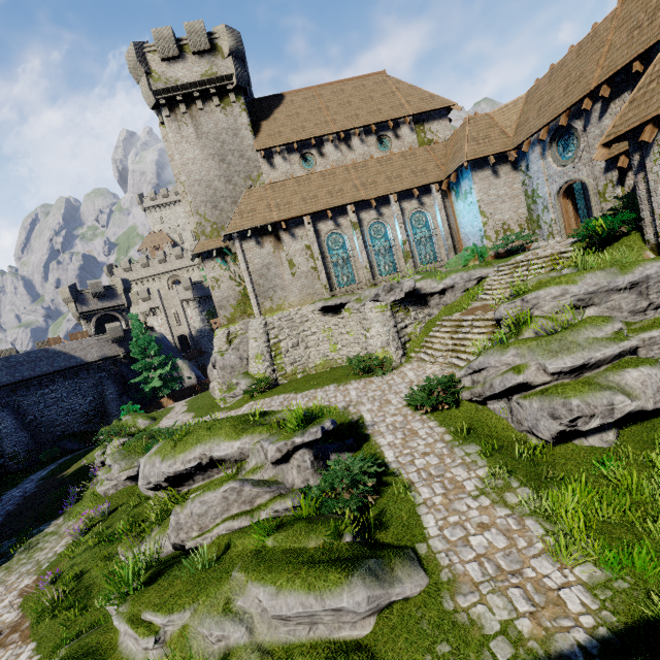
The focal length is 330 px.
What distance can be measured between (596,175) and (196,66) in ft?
84.0

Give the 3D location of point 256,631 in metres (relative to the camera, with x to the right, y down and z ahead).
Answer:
(-1.16, 4.76, 5.21)

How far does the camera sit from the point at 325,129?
24.5 m

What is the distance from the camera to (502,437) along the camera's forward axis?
9312mm

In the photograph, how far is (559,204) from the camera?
17984mm

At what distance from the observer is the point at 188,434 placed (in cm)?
1234

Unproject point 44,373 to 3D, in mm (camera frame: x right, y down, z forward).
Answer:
(-28622, 4399, 33125)

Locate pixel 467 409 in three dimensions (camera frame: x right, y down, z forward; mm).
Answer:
(4452, 2585, 10672)

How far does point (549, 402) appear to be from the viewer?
26.7ft

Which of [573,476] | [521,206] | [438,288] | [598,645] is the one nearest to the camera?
[598,645]

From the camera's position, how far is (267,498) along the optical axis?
848cm

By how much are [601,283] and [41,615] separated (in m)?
19.4

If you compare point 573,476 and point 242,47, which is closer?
point 573,476

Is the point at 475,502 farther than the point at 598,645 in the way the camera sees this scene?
Yes

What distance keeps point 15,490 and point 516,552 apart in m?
33.9

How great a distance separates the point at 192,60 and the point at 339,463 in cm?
2822

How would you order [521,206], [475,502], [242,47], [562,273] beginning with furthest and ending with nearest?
1. [242,47]
2. [521,206]
3. [562,273]
4. [475,502]

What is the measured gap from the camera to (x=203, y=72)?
2308 cm

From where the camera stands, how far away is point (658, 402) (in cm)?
779

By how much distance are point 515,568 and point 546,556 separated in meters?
0.58

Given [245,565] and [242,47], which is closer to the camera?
[245,565]

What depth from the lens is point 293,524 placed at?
22.7 ft

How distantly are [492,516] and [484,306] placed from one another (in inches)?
457
